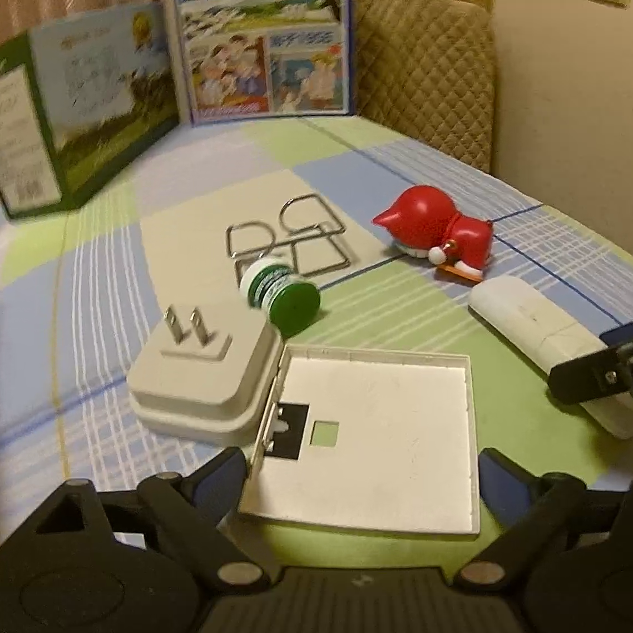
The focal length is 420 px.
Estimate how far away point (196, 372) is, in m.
0.16
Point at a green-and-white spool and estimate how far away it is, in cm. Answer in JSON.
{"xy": [272, 287], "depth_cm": 19.9}
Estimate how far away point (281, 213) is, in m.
0.30
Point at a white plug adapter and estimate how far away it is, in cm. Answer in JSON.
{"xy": [198, 380], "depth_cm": 15.9}
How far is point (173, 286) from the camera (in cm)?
24.3
